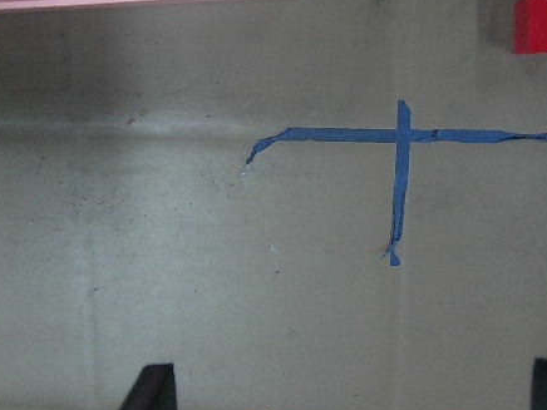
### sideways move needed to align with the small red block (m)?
0.143m to the right

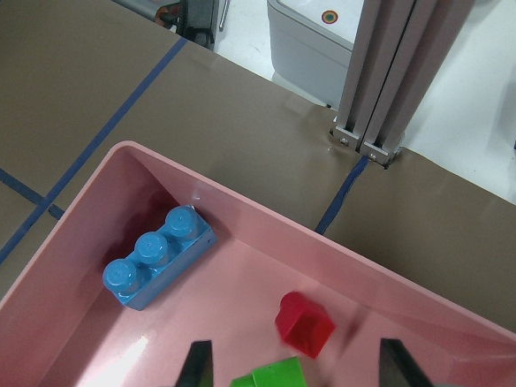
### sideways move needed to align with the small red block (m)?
0.019m to the right

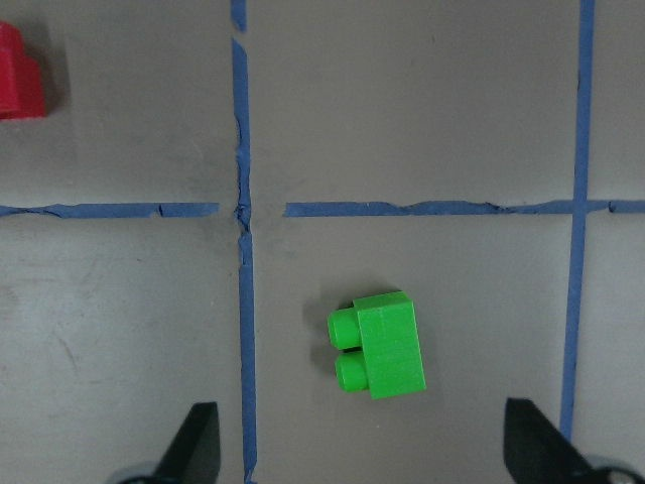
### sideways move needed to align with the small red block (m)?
0.197m to the left

